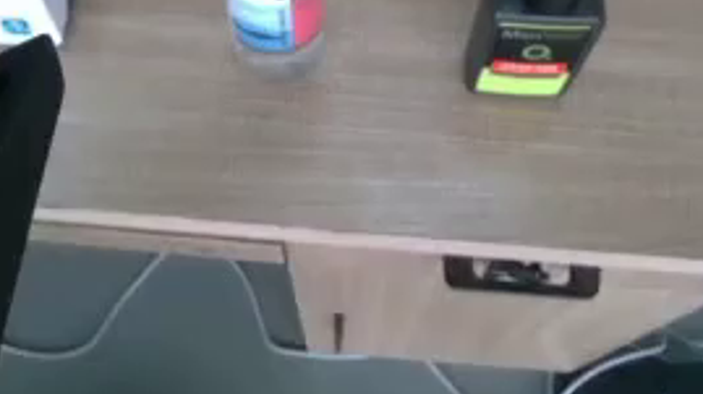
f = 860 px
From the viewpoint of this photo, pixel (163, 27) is 547 mm away.
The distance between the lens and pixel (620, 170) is 535 mm.
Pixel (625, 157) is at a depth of 537 mm.
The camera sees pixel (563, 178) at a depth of 532 mm.
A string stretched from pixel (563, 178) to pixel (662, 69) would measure 103 mm.
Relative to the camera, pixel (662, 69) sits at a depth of 554 mm.
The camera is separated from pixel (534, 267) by 569 mm.
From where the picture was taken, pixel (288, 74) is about 532 mm away.
